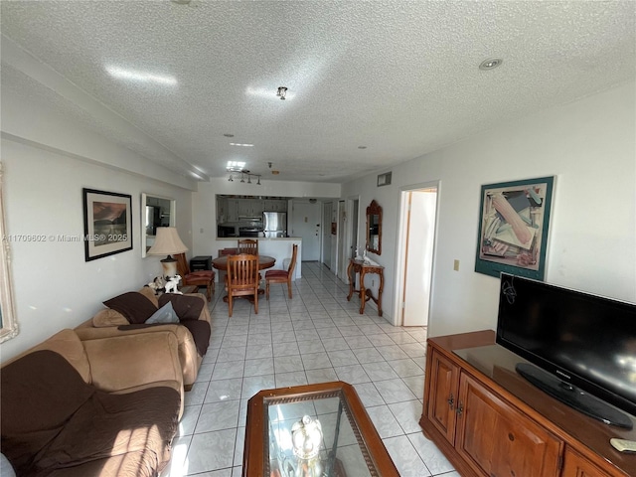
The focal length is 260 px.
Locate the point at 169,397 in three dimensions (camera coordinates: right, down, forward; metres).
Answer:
(-0.95, 1.02, 1.65)

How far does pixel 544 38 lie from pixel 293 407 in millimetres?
2213

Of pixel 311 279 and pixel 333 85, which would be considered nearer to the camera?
pixel 333 85

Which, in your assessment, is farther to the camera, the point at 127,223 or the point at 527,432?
the point at 127,223

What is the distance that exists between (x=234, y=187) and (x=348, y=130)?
13.2 feet

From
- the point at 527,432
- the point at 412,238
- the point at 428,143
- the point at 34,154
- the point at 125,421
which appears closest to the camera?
the point at 527,432

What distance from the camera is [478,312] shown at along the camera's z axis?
2.24 metres

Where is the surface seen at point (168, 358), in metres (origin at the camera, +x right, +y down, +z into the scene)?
(-1.04, 0.84, 1.79)

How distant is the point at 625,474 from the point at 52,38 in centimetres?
277

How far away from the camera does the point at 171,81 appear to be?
146cm

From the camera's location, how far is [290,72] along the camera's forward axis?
52.9 inches

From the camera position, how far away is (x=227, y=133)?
7.97 ft

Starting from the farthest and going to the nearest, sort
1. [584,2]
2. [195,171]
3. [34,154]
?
[195,171] > [34,154] > [584,2]

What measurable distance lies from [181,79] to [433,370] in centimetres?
242

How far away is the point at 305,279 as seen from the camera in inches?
245

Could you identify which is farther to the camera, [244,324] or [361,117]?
[244,324]

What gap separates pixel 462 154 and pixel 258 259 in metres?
3.31

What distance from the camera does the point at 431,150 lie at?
2846mm

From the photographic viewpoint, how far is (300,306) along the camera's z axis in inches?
174

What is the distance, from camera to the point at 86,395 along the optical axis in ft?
5.00

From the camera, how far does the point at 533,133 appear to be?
182cm

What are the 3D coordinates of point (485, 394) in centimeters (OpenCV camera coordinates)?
(91, 85, 140)

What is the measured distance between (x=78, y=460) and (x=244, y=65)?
6.70ft
